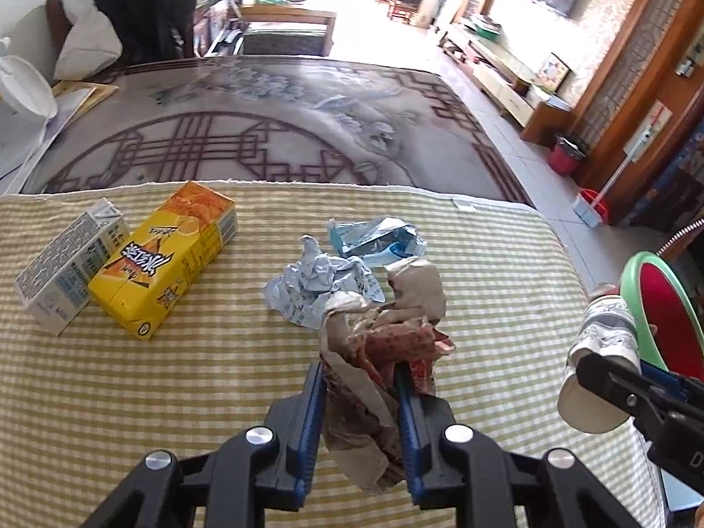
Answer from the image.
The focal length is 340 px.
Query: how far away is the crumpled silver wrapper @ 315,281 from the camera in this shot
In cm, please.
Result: The depth is 23 centimetres.
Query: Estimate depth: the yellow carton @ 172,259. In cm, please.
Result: About 22 centimetres.
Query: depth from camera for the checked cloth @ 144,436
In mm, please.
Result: About 182 millimetres from the camera.
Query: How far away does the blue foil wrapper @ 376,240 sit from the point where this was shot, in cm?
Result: The camera is 28 centimetres from the blue foil wrapper @ 376,240.
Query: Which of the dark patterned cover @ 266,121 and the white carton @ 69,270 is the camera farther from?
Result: The dark patterned cover is further away.
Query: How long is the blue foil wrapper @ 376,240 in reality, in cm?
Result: It measures roughly 8 centimetres.
